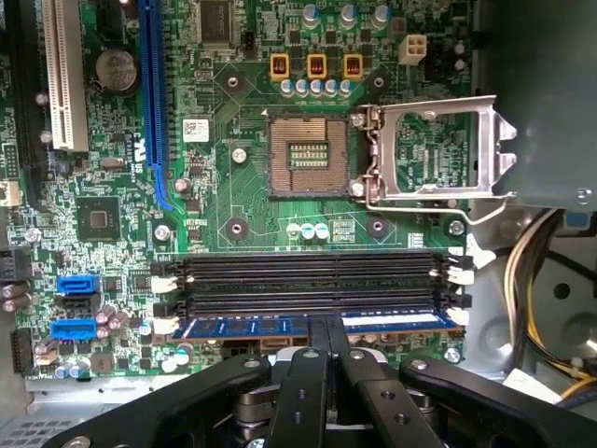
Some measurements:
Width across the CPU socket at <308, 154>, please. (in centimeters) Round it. Approx. 4 centimeters
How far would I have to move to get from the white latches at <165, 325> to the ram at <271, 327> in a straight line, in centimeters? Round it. Approx. 5 centimeters
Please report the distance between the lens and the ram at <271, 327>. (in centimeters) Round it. Approx. 18 centimeters
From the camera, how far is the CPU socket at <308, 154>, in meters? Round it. Approx. 0.19 meters
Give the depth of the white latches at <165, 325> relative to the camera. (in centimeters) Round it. Approx. 18 centimeters
